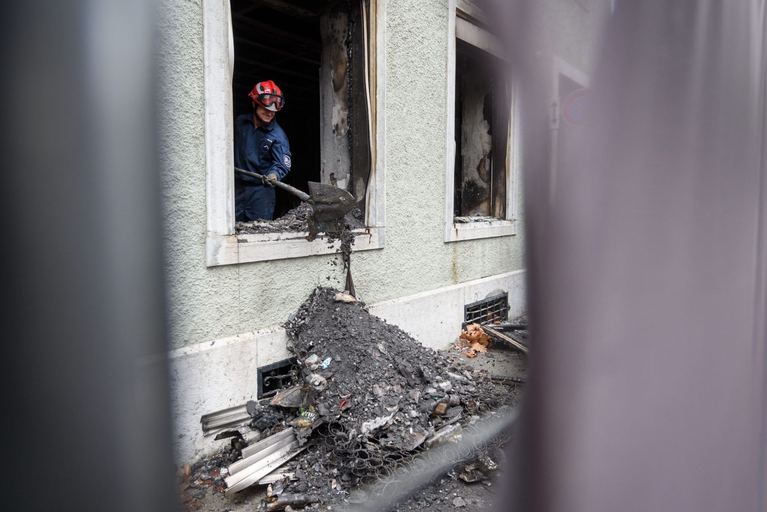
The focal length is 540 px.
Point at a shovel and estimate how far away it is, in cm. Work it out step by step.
Pixel: (317, 198)
Edge pixels: (235, 169), (350, 210)
Apparent span = √((350 - 235)² + (210 - 169)²) = 122 px
True span ≈ 84.8 cm
Depth = focal length × true span / apparent span = 540 × 84.8 / 122 = 375.3 cm
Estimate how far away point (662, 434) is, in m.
1.275
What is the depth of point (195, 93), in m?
3.169
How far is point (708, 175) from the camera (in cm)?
128.2
